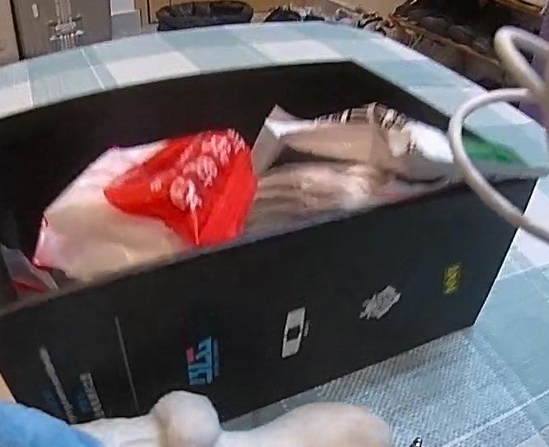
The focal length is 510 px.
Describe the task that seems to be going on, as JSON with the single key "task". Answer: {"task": "putting packaged items into an open box or taking them out of it"}
Could you estimate how much farther the surface at <85, 99> is from the camera than the black box located at <238, 314>? [meters] Answer: 0.062
Estimate how far from the lens the red plastic bag located at <189, 190> is. [meters] Answer: 0.129
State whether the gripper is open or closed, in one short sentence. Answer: I can't tell whether the gripper is open or closed, because no gripper jaws are clearly visible.
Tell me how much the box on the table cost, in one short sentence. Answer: The photo doesn't show what the box cost, so I can't tell.
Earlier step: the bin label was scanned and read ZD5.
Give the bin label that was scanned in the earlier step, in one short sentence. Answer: The scanned bin label was ZD5.
